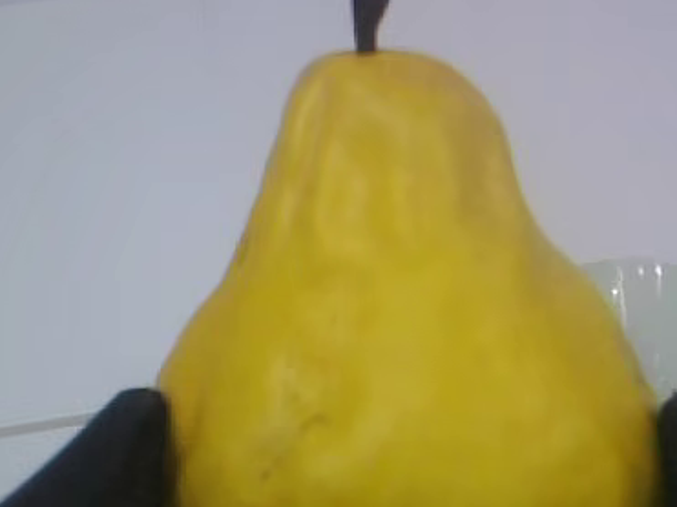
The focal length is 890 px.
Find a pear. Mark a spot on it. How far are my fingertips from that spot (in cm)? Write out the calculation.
Where the fingertips would meet: pixel (411, 457), depth ~ 12.0 cm
Pear: pixel (416, 484), depth ~ 8.7 cm
Forward = object depth - fingertip depth = 8.7 - 12.0 = -3.3 cm
Right of the fingertips ~ 0.0 cm
Down from the fingertips ~ -0.6 cm
Total distance = sqrt(forward**2 + right**2 + down**2) = sqrt((-3.3)**2 + 0.0**2 + (-0.6)**2) = 3.4 cm
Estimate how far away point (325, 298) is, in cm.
9.5
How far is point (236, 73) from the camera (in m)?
0.56
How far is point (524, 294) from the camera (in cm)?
9.9
